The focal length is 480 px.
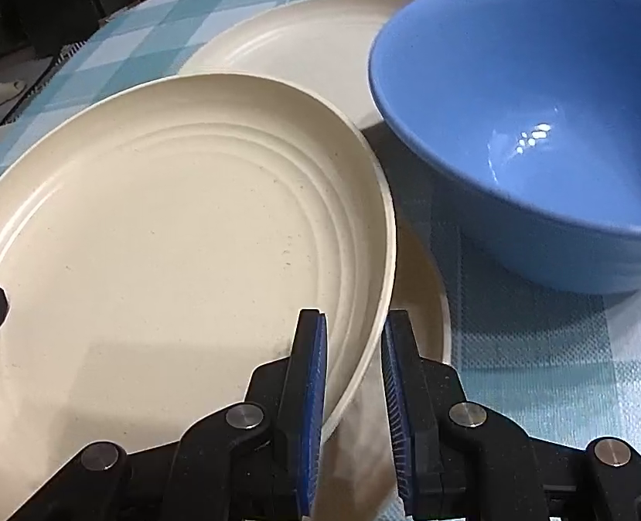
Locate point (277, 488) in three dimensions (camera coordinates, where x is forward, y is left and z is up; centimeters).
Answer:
(6.9, 0.7, -3.7)

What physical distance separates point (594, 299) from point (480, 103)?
0.11m

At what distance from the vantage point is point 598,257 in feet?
0.38

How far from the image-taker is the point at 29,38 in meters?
2.04

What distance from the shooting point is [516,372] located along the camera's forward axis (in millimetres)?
172

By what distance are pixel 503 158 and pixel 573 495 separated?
19.3 centimetres

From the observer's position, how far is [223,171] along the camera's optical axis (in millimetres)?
209

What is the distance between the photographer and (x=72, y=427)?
0.15 m

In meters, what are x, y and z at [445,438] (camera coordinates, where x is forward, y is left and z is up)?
(0.077, -0.021, -0.032)

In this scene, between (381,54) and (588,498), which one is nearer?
(588,498)

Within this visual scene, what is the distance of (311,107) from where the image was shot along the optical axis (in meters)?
0.19

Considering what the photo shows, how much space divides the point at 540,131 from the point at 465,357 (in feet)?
0.43

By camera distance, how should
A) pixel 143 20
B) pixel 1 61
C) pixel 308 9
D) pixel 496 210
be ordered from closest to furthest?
pixel 496 210 → pixel 308 9 → pixel 143 20 → pixel 1 61

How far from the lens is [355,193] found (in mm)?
175

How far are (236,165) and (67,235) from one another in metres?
0.09

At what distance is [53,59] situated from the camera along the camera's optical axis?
199.4 centimetres

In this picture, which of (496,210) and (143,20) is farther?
(143,20)

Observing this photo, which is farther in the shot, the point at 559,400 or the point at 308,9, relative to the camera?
the point at 308,9

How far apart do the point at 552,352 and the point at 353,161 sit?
4.35 inches

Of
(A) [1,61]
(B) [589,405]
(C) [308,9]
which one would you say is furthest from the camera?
(A) [1,61]

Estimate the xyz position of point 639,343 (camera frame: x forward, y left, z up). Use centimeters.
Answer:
(16.1, -13.0, -3.9)

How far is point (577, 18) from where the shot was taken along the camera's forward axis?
0.635 feet

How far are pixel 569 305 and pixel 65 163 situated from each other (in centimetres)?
25.7
